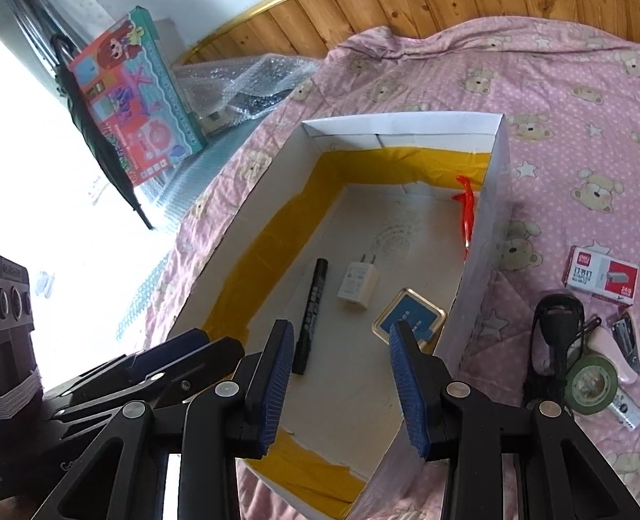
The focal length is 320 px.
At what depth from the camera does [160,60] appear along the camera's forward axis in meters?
0.644

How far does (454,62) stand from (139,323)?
749 millimetres

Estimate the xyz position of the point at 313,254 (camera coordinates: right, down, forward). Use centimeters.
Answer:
(-0.8, -0.7, 38.8)

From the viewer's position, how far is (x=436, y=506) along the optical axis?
187 mm

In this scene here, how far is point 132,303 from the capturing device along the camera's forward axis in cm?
60.6

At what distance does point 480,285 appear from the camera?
199 millimetres

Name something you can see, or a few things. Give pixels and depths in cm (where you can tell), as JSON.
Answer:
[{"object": "green tape roll", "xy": [589, 384], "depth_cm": 16.2}, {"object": "pink stapler", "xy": [623, 351]}, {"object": "staple box", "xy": [601, 274], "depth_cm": 19.0}, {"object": "pink bear quilt", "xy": [623, 123]}]

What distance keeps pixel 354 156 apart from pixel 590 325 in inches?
11.69

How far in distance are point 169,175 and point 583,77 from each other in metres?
1.011

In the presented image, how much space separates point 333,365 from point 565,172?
1.079 feet

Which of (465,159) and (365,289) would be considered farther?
(365,289)

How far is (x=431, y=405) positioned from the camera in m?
0.072

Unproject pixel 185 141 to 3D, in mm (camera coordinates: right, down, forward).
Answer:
(-381, -327, 789)

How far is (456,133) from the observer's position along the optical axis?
237 mm

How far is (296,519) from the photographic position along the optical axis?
23.3 cm

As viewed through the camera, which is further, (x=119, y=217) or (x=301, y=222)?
(x=119, y=217)

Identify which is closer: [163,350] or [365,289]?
[163,350]

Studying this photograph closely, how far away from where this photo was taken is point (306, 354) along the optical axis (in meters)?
0.325
